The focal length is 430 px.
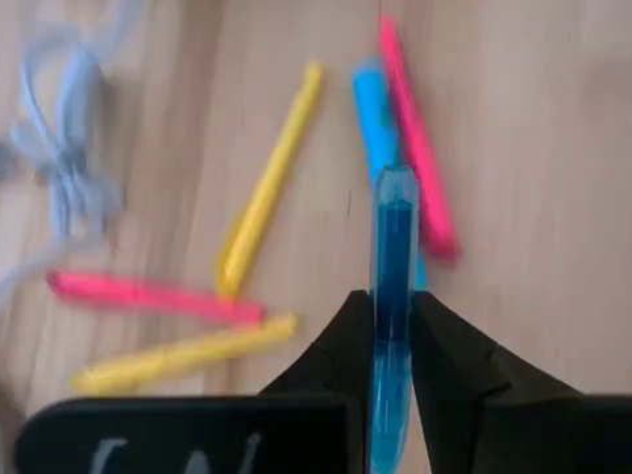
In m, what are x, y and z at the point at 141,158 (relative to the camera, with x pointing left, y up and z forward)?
(0.105, 0.048, 0.269)

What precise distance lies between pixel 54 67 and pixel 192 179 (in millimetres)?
135

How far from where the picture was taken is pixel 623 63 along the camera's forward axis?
0.197 meters

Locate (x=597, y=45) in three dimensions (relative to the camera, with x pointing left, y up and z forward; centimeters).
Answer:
(-14.2, 9.7, 20.2)

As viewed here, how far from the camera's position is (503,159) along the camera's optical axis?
208 millimetres

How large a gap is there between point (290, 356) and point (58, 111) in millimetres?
188

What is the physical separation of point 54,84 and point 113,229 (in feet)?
0.369

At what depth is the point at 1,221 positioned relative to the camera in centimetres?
29.3

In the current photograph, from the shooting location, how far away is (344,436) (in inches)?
1.49

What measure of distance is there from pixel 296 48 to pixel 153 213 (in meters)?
0.129

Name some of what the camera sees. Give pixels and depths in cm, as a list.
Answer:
- blue marker (393, 263): 9.5 cm

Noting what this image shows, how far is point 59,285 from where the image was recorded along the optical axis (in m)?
0.263

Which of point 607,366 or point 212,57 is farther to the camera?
point 212,57

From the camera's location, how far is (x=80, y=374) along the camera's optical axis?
0.259 metres

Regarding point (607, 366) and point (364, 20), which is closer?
point (607, 366)

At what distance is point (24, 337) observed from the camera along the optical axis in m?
0.275

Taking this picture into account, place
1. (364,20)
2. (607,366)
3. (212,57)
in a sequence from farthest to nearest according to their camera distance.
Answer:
(212,57) > (364,20) > (607,366)

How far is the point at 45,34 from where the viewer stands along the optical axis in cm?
30.5
